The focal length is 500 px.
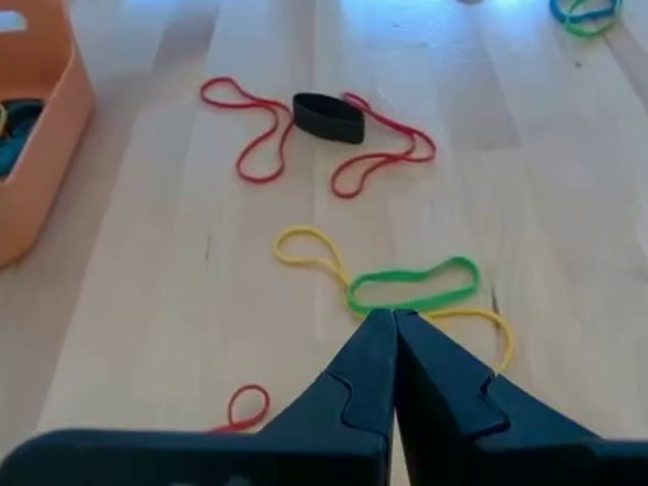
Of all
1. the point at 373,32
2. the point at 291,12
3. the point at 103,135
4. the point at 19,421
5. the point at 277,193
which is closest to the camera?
the point at 19,421

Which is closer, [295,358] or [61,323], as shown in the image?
[295,358]

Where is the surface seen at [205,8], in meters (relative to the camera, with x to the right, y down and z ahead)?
(-0.114, -0.227, 0.480)

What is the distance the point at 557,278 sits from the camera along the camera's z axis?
0.270 metres

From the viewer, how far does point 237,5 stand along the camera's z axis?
477 millimetres

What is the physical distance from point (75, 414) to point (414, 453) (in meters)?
0.222

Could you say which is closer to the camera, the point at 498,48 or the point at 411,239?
the point at 411,239

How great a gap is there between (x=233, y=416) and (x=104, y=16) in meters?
0.429

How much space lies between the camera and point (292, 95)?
15.25 inches

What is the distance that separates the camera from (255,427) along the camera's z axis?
0.237m

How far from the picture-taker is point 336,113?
1.122ft

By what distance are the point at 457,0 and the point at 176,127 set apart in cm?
28.0

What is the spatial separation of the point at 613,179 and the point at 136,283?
302 mm

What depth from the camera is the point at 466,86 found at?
37.6 cm

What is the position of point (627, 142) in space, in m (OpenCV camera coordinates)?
(0.205, -0.067, 0.328)

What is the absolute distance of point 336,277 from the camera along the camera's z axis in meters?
0.284

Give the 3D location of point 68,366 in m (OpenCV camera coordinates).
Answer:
(-0.137, 0.066, 0.265)

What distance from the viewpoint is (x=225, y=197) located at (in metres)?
0.328

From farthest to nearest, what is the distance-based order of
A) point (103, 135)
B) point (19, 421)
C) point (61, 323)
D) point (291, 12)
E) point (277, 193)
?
1. point (291, 12)
2. point (103, 135)
3. point (277, 193)
4. point (61, 323)
5. point (19, 421)

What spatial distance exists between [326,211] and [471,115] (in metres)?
0.135

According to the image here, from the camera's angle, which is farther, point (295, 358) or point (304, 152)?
point (304, 152)

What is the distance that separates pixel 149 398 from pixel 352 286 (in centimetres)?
12.1

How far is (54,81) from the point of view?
0.403 meters
